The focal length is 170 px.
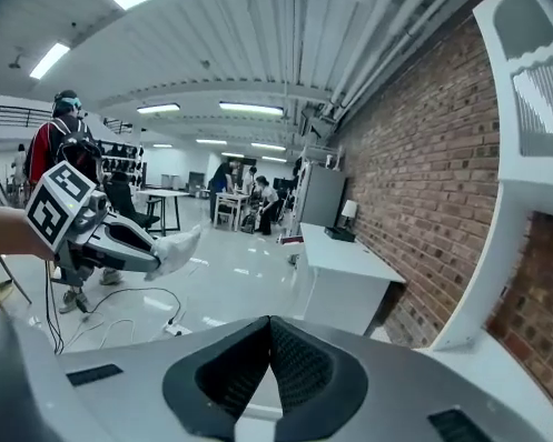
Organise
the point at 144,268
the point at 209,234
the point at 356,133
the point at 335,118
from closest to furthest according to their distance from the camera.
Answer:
the point at 144,268
the point at 356,133
the point at 335,118
the point at 209,234

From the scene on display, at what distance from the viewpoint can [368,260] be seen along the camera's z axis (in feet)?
3.60

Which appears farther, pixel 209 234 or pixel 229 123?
pixel 229 123

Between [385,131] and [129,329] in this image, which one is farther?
[385,131]

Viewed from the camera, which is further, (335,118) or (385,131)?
(335,118)

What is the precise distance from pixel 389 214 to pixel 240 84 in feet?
9.73

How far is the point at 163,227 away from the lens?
2.58m

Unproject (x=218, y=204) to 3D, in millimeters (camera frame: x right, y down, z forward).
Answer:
(-1209, -349, 3424)

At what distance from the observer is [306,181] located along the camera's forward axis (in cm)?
225.3

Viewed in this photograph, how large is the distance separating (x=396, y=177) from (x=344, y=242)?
0.71 metres

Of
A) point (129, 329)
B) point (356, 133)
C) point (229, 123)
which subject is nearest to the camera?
point (129, 329)

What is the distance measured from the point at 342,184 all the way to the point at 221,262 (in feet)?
6.43

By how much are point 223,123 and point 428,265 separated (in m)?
4.75

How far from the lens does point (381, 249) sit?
121.1 centimetres

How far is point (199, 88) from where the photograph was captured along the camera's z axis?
8.081 ft

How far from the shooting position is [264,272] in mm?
2121

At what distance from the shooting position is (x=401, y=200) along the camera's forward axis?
1.07 m

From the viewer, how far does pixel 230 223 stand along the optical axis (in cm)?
363.8

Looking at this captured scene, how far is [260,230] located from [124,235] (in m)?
3.64

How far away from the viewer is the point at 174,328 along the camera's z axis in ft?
3.22

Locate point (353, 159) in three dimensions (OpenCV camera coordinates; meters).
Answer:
(1.056, -0.869, 2.173)

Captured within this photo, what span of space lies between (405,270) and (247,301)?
4.486 ft

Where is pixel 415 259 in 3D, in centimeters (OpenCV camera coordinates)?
(83.4, 21.3, 82.2)
